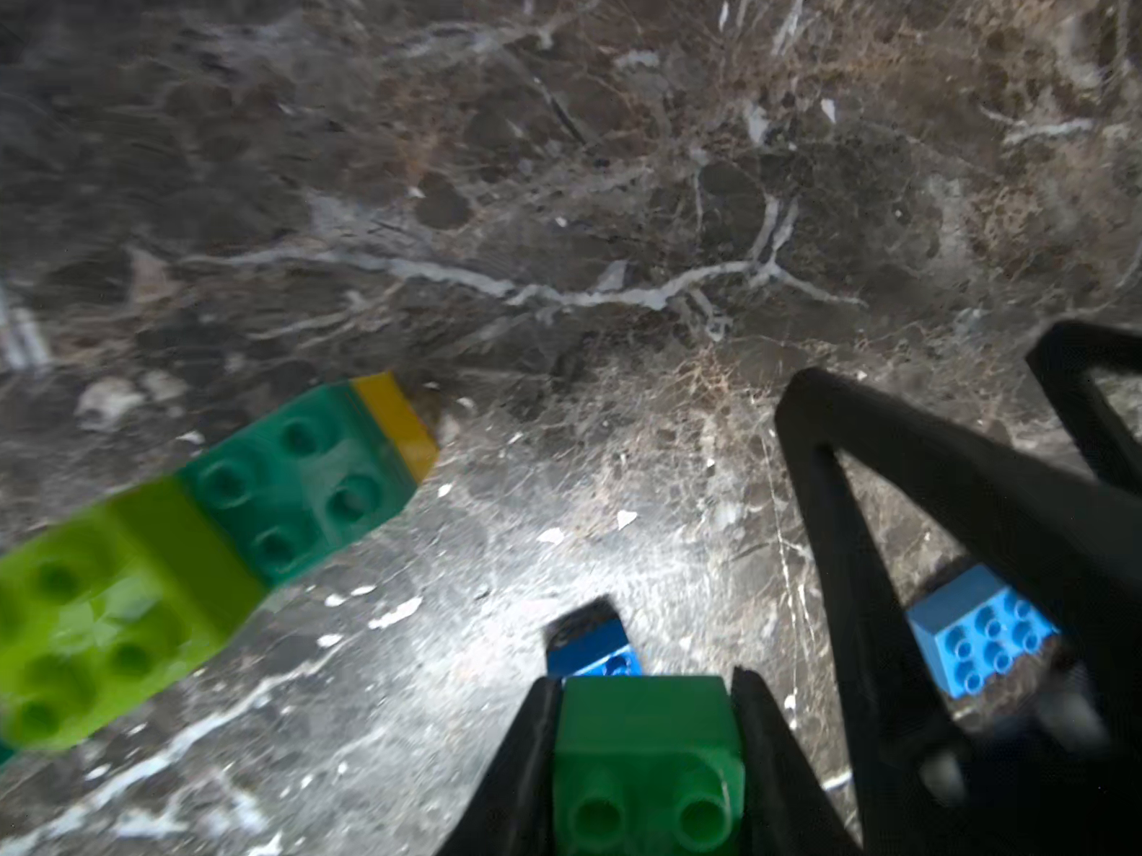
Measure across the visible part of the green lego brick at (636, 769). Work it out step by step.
True size ~ 2.8 cm
Edge pixels: (553, 769), (744, 769)
Apparent size = 744 - 553 = 191 px
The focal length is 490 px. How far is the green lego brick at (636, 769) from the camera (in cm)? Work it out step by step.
Distance from the camera = focal length * true size / apparent size = 490 * 2.8 / 191 = 7.2 cm
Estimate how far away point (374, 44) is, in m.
0.148
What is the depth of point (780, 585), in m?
0.205
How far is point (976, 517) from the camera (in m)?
0.061
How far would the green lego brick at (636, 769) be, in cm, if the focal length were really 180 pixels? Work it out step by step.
Distance from the camera = focal length * true size / apparent size = 180 * 2.8 / 191 = 2.6 cm
